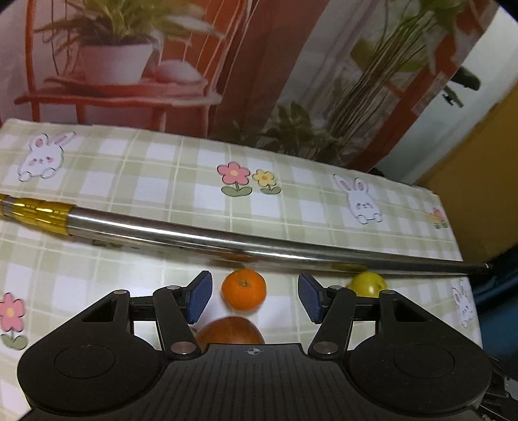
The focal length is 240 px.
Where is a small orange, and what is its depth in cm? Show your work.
Position in the image: (243, 290)
Endpoints: (229, 305), (259, 274)
Span in the image = √((259 − 229)² + (305 − 274)²) = 43 px
True span ≈ 3.8 cm
Depth = focal length × true span / span in the image = 240 × 3.8 / 43 = 21.2 cm
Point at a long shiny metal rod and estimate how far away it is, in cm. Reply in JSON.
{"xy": [108, 227], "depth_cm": 18.8}
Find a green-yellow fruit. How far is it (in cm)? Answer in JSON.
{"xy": [367, 284], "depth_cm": 23.1}
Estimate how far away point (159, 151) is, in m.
0.279
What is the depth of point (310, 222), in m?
0.296
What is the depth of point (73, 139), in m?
0.244
